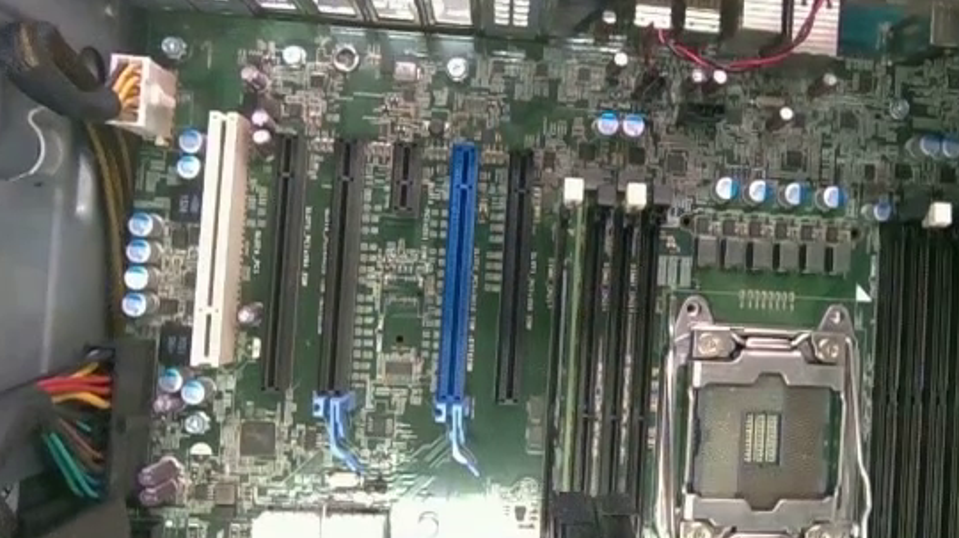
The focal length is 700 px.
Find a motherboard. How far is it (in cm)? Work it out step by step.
Location: (462, 279)
Edges: (159, 343), (883, 365)
Size in pixels = √((883 - 159)² + (365 - 343)²) = 724 px
Actual size ≈ 26.4 cm
Depth = focal length × actual size / size in pixels = 700 × 26.4 / 724 = 25.5 cm
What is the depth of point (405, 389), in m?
0.251
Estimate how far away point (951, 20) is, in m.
0.249
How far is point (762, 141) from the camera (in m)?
0.266
